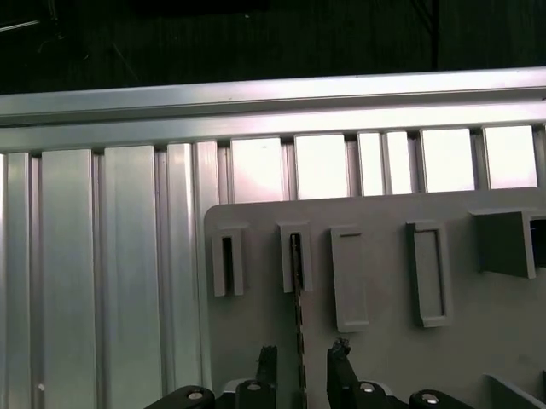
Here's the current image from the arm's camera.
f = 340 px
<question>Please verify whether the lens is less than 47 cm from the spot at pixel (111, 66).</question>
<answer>no</answer>
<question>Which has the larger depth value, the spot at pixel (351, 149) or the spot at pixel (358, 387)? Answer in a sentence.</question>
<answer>The spot at pixel (351, 149) is the more distant one.</answer>
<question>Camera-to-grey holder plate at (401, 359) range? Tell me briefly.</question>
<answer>About 19.5 cm from the camera.</answer>
